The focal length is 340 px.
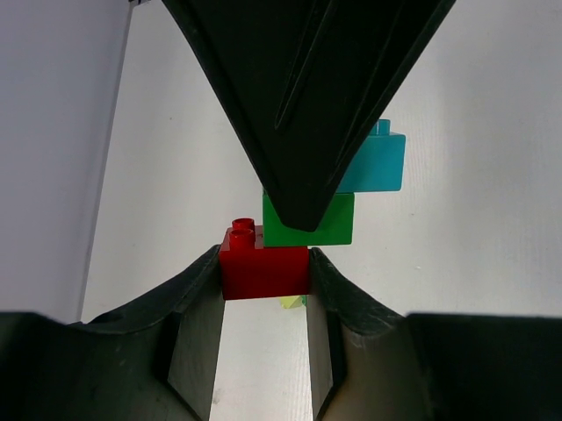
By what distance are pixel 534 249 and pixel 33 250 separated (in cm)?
61.9

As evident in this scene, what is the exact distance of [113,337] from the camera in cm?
4.8

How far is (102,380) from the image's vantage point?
0.051 meters

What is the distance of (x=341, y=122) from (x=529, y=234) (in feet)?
0.963

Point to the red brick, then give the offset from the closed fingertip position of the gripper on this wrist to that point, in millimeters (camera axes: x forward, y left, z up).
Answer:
[264,274], offset (-26, -1, -4)

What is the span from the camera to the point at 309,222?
0.115 m

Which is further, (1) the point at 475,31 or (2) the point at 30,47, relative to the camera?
(2) the point at 30,47

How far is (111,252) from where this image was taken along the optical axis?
1.720ft

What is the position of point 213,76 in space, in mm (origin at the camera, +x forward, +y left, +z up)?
(82, 15, 33)

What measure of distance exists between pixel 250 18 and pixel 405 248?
0.307 m

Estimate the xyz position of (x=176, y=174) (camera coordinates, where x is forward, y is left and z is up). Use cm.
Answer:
(49.8, 14.8, 6.1)

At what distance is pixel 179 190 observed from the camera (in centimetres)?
48.9

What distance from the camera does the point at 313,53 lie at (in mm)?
84

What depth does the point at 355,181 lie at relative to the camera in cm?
11.2

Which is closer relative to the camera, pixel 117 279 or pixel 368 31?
pixel 368 31

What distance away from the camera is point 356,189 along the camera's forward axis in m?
0.113

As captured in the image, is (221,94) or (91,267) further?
(91,267)

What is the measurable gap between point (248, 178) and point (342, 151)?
0.347m
